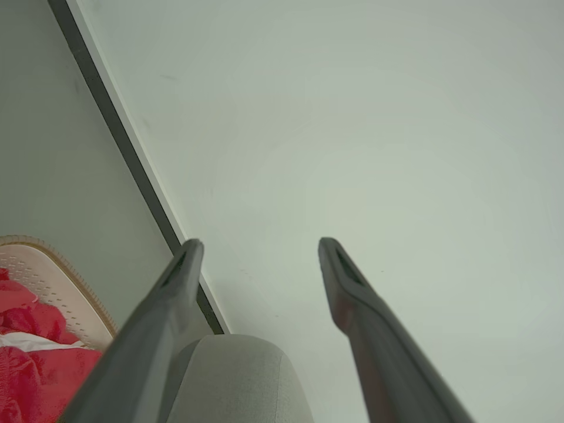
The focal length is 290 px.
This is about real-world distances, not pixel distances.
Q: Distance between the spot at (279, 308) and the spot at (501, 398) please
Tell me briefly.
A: approx 90.4 centimeters
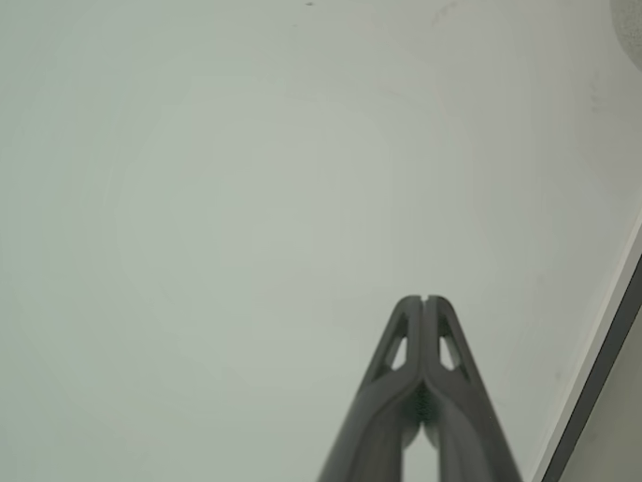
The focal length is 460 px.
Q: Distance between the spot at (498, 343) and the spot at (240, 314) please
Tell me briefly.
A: approx 44.1 centimeters
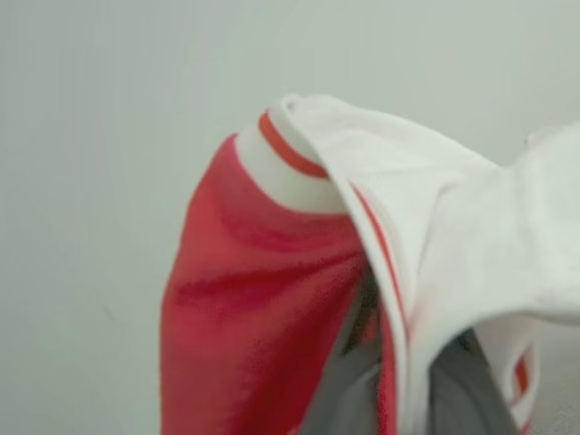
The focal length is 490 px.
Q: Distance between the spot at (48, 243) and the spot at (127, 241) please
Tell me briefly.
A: approx 7.7 centimeters
